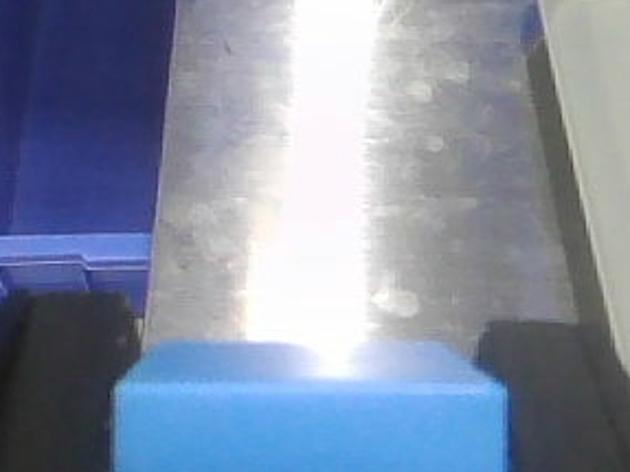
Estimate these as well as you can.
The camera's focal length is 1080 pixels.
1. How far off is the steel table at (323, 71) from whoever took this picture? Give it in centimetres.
38.2
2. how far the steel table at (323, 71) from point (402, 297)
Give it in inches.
3.7
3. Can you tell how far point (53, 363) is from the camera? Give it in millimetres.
105
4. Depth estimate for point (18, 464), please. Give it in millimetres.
91
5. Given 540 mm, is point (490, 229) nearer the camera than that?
yes
